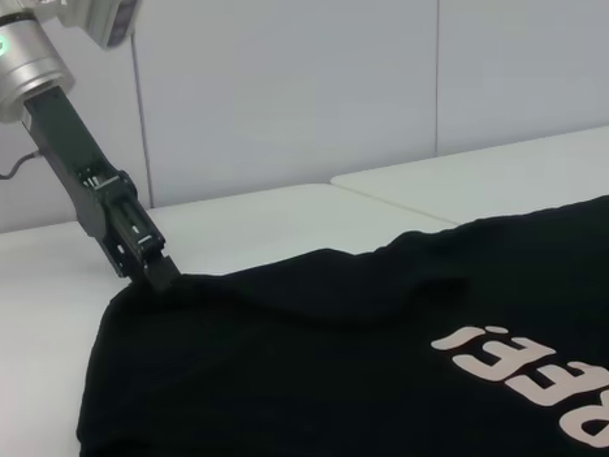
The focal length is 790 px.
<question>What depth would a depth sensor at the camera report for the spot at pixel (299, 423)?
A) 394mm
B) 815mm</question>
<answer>A</answer>
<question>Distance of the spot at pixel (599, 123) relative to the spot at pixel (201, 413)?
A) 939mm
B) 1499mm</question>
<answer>A</answer>
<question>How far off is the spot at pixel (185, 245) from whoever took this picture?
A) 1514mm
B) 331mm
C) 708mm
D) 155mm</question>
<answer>C</answer>
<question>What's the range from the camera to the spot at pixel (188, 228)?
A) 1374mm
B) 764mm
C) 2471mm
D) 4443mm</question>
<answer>B</answer>
